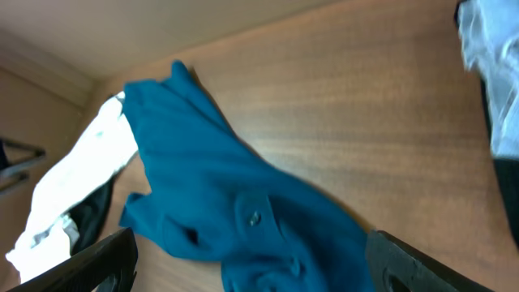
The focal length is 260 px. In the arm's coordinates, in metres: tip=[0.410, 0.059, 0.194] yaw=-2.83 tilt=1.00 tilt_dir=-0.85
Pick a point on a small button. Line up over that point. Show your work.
Small button: at (255, 219)
Spot straight below the gripper: (357, 260)
Offset right in the picture ≈ -0.071 m
Offset up in the picture ≈ 0.032 m
Picture right, in the arm's axes = (cos(yaw), sin(yaw)) = (cos(-2.83), sin(-2.83)) = (-0.952, -0.307)
Picture up, in the arm's axes = (-sin(yaw), cos(yaw)) = (0.307, -0.952)
Move = offset right * picture right + offset up * picture up = -0.071 * (-0.952, -0.307) + 0.032 * (0.307, -0.952) = (0.077, -0.009) m
New position = tip + move = (0.410, 0.059) + (0.077, -0.009) = (0.487, 0.050) m
Distance to move = sqrt(0.077^2 + (-0.009)^2) = 0.078 m
Already lined up (within 0.02 m)? 0.078 >= 0.02, so no
